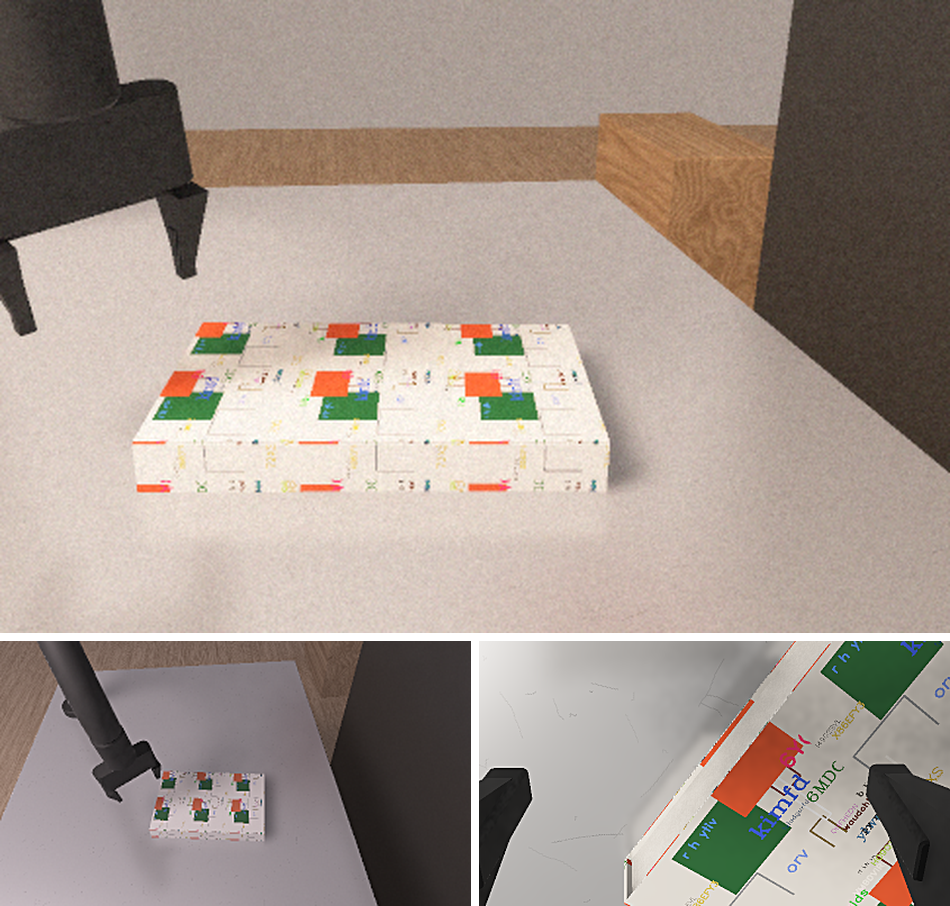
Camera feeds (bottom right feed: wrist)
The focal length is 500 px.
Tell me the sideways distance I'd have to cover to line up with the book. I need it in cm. right by 5.0
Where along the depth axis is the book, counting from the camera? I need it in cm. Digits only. 17.2
